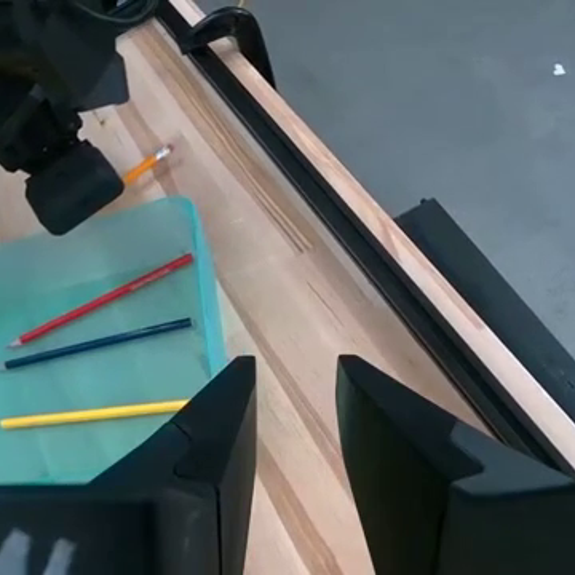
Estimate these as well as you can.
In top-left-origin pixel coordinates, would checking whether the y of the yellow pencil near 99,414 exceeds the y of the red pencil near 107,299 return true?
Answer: yes
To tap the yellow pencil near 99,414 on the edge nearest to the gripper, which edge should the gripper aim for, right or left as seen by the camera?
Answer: right
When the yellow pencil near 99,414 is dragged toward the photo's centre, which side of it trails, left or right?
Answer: left
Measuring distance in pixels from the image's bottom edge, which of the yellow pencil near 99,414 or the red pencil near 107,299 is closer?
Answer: the yellow pencil
